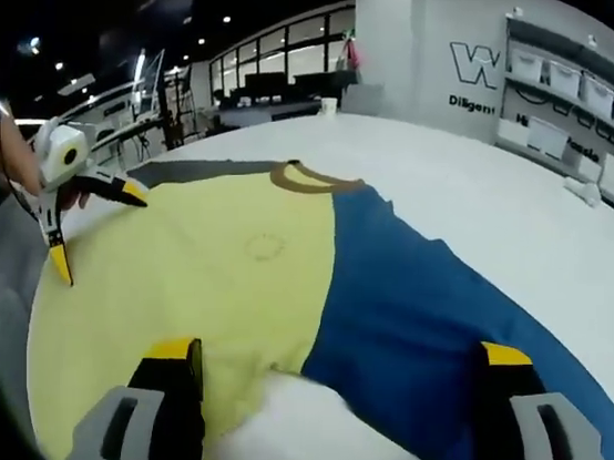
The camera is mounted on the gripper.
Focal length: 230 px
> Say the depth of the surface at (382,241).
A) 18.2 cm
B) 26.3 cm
A
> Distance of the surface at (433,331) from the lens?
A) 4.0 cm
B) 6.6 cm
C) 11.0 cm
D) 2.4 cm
C
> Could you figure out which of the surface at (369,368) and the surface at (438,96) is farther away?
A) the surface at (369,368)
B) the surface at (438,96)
B
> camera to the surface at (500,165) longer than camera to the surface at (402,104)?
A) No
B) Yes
A
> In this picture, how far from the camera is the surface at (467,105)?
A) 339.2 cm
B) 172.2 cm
B
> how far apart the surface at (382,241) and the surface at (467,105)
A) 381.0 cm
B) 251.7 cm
B
